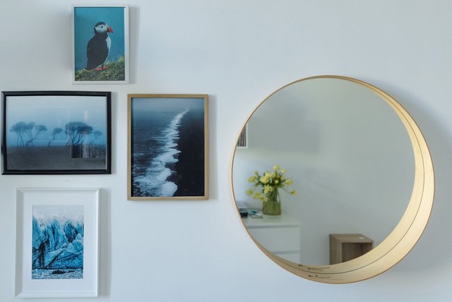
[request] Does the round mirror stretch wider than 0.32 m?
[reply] yes
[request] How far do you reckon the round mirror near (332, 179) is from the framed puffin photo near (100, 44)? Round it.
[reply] about 0.8 m
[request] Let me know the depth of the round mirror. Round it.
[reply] about 1.4 m
